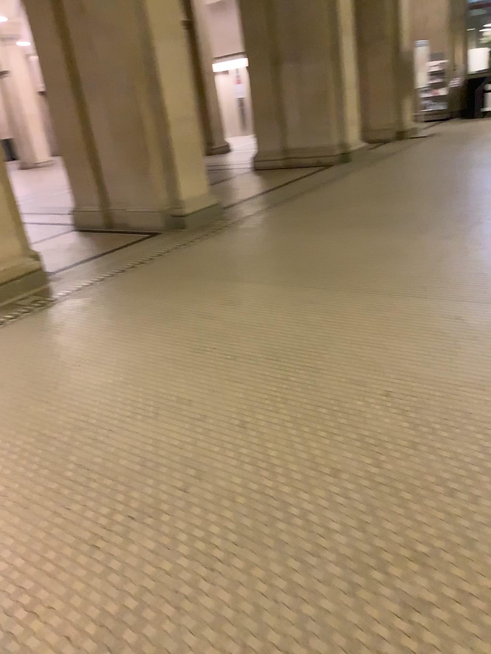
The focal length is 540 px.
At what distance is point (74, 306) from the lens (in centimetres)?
423

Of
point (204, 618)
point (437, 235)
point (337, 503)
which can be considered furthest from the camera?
point (437, 235)

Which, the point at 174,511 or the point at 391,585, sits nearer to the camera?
the point at 391,585

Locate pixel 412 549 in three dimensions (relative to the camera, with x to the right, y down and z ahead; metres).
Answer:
(0.51, 0.70, 1.64)

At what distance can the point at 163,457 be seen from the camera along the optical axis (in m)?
2.25

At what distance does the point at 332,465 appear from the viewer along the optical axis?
6.76ft

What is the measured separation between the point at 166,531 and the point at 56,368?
1.68 metres

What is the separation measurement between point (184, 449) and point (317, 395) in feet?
2.21

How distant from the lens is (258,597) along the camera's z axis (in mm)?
1561

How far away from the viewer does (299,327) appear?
3.28 meters

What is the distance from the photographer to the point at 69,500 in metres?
2.07

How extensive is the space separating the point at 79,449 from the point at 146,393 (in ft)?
1.60

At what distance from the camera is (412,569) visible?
1.58 metres

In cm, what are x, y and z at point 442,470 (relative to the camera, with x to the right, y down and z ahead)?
(71, 54, 194)

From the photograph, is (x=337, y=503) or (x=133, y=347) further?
(x=133, y=347)

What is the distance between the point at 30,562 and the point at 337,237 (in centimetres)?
384

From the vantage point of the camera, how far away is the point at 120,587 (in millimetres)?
1659

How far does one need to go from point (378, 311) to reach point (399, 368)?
731mm

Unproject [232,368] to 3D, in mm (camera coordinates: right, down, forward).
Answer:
(-62, 257, 2906)

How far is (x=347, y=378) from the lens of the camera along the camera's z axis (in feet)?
8.67

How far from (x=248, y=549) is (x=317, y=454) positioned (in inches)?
20.6

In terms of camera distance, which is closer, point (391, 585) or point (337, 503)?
point (391, 585)

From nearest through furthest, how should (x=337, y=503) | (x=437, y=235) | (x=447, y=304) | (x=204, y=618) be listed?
1. (x=204, y=618)
2. (x=337, y=503)
3. (x=447, y=304)
4. (x=437, y=235)
